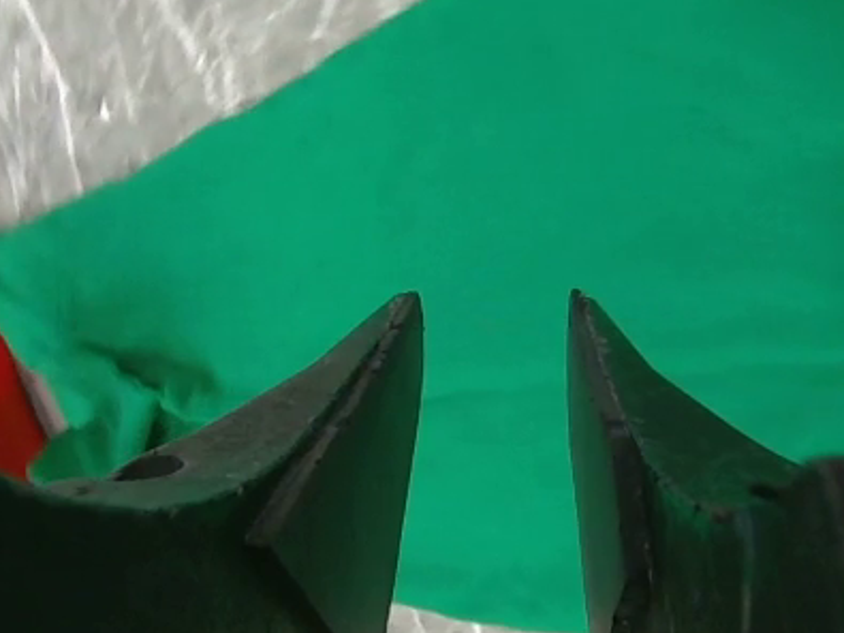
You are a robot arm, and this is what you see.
Is the separation between the green cloth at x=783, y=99 and the tool tip below 0.06 meters? -> no
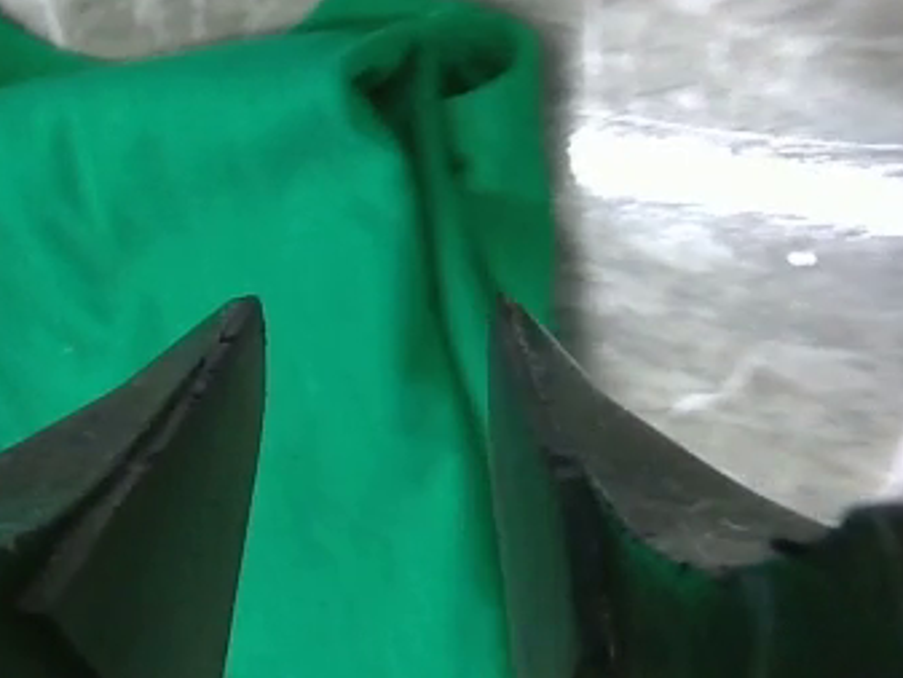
Is the separation between the green cloth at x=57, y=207 and the tool tip below 0.3 meters? -> yes
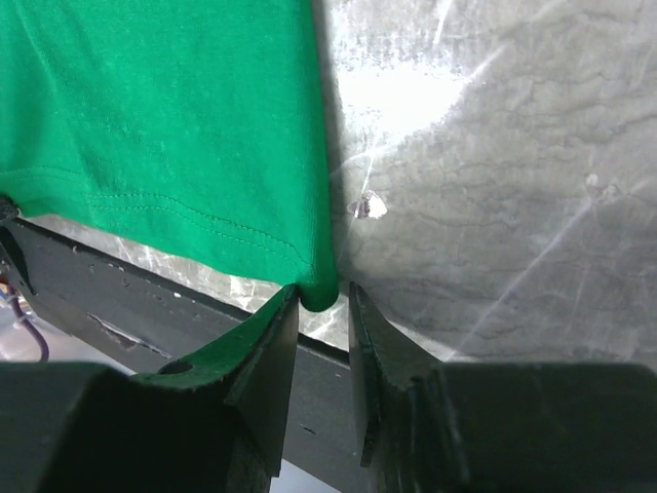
Is the separation between the green cloth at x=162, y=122 and the tool tip below 0.04 meters? -> no
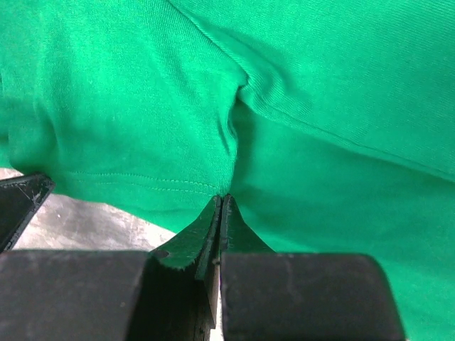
Is the separation between the green cloth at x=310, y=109 and the tool tip below 0.09 meters? -> yes
